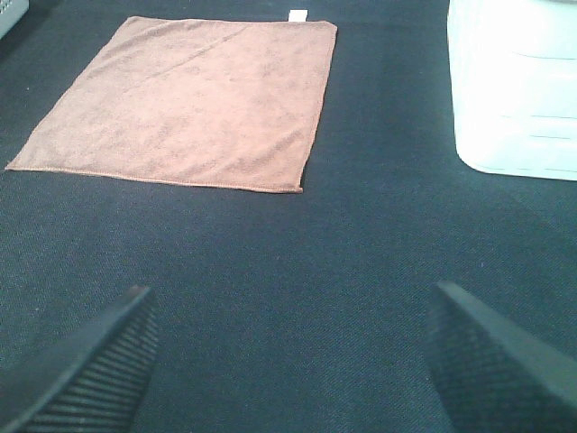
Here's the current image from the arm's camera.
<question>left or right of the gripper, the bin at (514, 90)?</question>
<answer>For the bin at (514, 90), it's right.</answer>
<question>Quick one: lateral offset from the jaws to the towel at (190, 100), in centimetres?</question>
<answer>Approximately 9.9 centimetres left.</answer>
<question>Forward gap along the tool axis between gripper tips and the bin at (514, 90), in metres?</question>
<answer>Around 0.237 metres to go.</answer>
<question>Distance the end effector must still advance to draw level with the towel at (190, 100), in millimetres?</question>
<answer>The towel at (190, 100): 403 millimetres.</answer>
